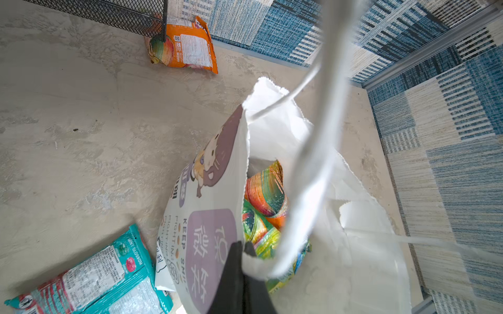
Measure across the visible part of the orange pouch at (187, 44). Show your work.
Real size ≈ 14.2 cm
Opposite edges: (147, 46), (212, 44)
Size in pixels = sqrt((212 - 147)^2 + (46 - 44)^2) = 65 px
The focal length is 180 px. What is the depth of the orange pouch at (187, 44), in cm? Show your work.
Distance = focal length * real size / size in pixels = 180 * 14.2 / 65 = 39.3 cm
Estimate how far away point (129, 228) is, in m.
0.273
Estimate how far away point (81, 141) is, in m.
0.291
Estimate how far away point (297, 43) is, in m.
0.533
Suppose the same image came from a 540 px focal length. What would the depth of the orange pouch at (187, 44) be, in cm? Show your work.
Distance = focal length * real size / size in pixels = 540 * 14.2 / 65 = 118.0 cm
